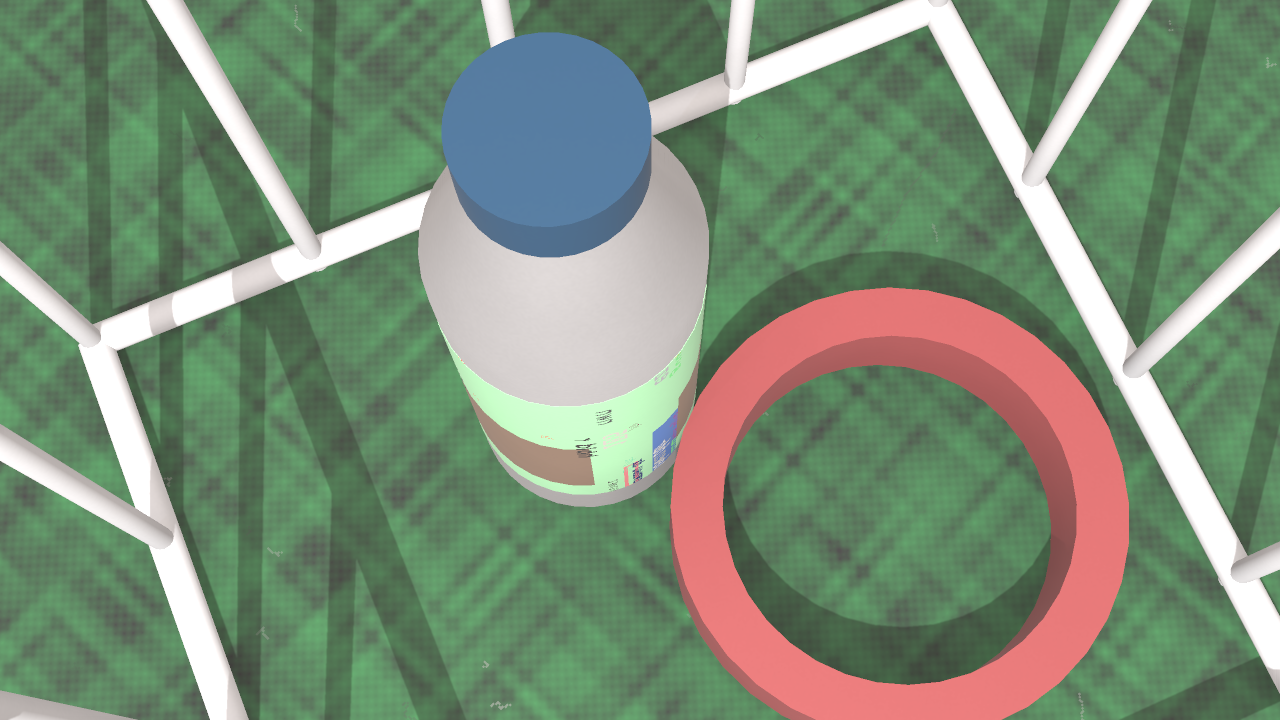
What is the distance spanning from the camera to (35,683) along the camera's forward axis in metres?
0.37

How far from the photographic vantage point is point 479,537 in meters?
0.38

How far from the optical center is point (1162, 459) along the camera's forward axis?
0.38m

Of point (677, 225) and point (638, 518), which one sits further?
point (638, 518)

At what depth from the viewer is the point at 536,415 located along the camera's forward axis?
30.1cm

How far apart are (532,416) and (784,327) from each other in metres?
0.09

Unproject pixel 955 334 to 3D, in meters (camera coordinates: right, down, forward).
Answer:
(0.070, -0.006, 0.369)

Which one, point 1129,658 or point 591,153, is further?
point 1129,658

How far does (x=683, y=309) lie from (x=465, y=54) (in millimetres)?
160

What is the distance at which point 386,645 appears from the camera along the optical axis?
14.75 inches

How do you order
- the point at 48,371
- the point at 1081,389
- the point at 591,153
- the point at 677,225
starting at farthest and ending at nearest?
the point at 48,371, the point at 1081,389, the point at 677,225, the point at 591,153

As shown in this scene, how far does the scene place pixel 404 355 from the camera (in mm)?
393

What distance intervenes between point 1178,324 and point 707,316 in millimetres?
108

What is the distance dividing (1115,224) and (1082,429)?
64 millimetres

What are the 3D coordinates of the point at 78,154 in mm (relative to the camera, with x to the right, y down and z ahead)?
(-137, -50, 407)

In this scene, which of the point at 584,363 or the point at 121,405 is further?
the point at 121,405

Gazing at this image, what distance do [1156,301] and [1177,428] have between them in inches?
1.33

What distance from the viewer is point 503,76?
239mm

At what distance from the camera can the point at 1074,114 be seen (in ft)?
1.16

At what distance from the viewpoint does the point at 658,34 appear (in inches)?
16.35

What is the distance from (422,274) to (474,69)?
0.05m

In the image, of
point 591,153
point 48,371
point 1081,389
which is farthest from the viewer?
point 48,371

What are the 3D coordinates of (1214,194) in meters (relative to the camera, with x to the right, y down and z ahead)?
(0.139, -0.040, 0.403)
